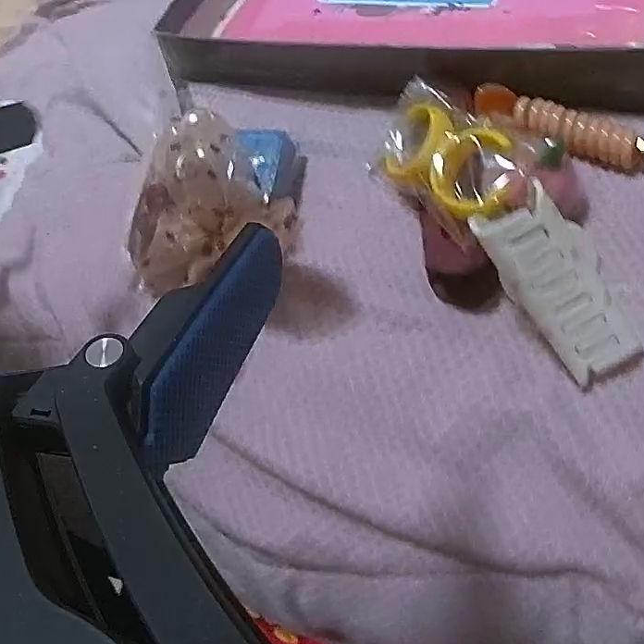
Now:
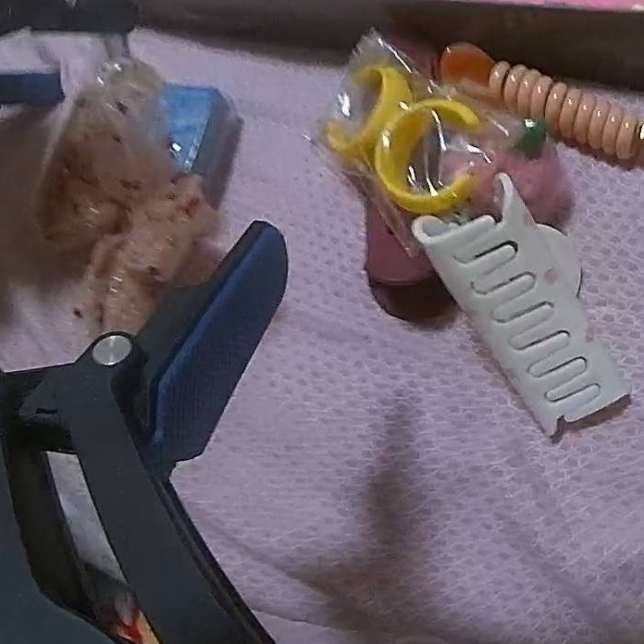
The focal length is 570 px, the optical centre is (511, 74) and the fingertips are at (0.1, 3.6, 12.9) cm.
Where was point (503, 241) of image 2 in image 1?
[539, 227]
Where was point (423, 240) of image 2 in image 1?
[475, 231]
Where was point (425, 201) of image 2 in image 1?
[472, 208]
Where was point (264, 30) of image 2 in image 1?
[315, 81]
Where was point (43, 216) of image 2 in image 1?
[135, 248]
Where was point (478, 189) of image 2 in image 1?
[514, 196]
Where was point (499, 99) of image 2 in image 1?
[524, 126]
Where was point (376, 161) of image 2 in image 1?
[431, 179]
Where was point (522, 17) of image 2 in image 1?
[536, 59]
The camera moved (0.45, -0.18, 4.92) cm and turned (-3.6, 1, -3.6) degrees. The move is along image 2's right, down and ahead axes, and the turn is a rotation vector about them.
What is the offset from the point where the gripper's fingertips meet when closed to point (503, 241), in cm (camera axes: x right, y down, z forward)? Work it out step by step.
Same point in image 1: (539, 227)
Lens distortion: small
Without the rotation = (539, 227) rotated by (3.6, -1, 3.6) degrees = (520, 190)
Shift in y = 190 - 241 = -51 px
Pixels from centre = 190 - 74 = 116 px
Depth = (focal length · move down - pixels from centre · move ahead) / shift = (570 · (-0.18) - 116 · 4.92) / (-51) = (-102.6 - 570.72) / (-51) = -673.32 / (-51) = 13.2 cm
Right of the camera = (x - centre x) · depth / focal length = (503 - 511) · 13.2 / 570 = -0.2 cm
Down from the camera = (y - centre y) · depth / focal length = (241 - 74) · 13.2 / 570 = 3.9 cm
From the fingertips = (right, down, depth) - fingertips = (-0.2, 3.9, 13.2) - (0.1, 3.6, 12.9) = (-0.3, 0.3, 0.3) cm
Would the fingertips close on that exact spot? yes
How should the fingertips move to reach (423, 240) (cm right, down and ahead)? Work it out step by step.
Same point in image 1: (475, 231)
Lens distortion: small
Without the rotation = (475, 231) rotated by (3.6, -1, 3.6) degrees = (457, 190)
Shift in y = 190 - 240 = -50 px
Pixels from centre = 190 - 74 = 116 px
Depth = (focal length · move down - pixels from centre · move ahead) / shift = (570 · (-0.18) - 116 · 4.92) / (-50) = (-102.6 - 570.72) / (-50) = -673.32 / (-50) = 13.5 cm
Right of the camera ≈ -2.2 cm
Down from the camera ≈ 4.1 cm
From the fingertips = (right, down, depth) - fingertips = (-2.2, 4.1, 13.5) - (0.1, 3.6, 12.9) = (-2.3, 0.5, 0.6) cm
Would the fingertips close on that exact spot? maybe
